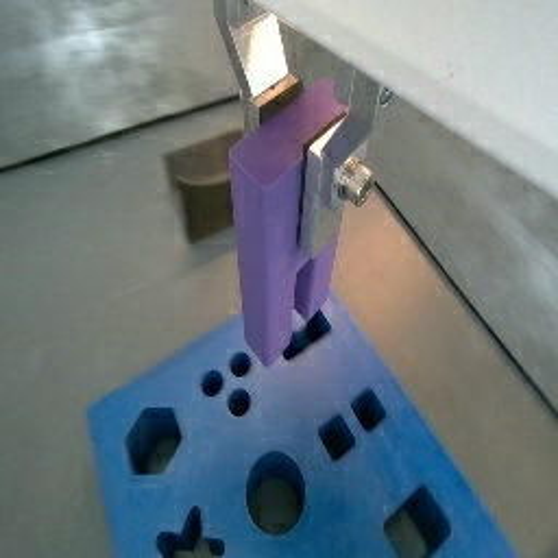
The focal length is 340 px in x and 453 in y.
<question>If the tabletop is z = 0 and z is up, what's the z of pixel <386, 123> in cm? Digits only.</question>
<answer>4</answer>
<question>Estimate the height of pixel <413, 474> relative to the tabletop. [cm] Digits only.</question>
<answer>5</answer>
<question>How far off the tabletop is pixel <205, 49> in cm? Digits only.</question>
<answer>6</answer>
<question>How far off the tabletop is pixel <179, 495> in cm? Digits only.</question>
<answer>5</answer>
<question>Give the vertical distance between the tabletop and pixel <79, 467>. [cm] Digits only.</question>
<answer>0</answer>
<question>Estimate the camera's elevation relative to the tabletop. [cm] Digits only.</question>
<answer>31</answer>
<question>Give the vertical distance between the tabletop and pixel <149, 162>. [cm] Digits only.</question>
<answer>0</answer>
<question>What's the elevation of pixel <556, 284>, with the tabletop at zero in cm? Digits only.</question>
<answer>5</answer>
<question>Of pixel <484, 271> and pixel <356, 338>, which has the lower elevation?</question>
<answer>pixel <484, 271></answer>
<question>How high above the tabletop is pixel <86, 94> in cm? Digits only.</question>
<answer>5</answer>
